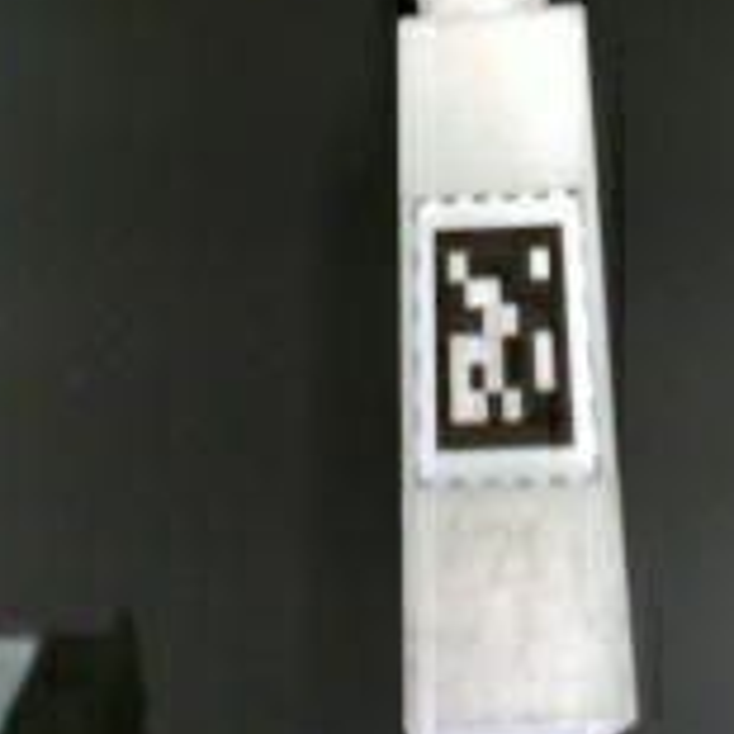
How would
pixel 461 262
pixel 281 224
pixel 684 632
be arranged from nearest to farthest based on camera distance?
pixel 461 262
pixel 684 632
pixel 281 224

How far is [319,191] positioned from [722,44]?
0.278 ft

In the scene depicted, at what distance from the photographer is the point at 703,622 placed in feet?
0.42

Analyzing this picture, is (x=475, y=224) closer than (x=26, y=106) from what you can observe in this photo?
Yes

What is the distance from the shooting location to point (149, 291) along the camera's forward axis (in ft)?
0.49

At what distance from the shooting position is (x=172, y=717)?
0.13 m

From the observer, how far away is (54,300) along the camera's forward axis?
0.491ft

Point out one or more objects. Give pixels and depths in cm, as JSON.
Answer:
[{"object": "tag", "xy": [504, 333], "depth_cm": 10.4}, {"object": "white leg", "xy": [499, 106], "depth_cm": 11.4}]

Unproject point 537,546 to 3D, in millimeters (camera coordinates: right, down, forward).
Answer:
(22, 13, 97)

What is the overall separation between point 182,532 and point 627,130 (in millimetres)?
97

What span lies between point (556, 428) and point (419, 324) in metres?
0.02

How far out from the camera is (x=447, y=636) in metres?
0.10

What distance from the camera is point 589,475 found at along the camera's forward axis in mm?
99

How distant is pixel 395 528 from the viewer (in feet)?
0.45

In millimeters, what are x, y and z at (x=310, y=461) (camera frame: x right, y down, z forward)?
(-10, 10, 140)

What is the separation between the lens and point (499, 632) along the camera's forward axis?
0.10 meters

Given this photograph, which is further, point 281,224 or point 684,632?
point 281,224

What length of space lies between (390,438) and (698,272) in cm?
6.2
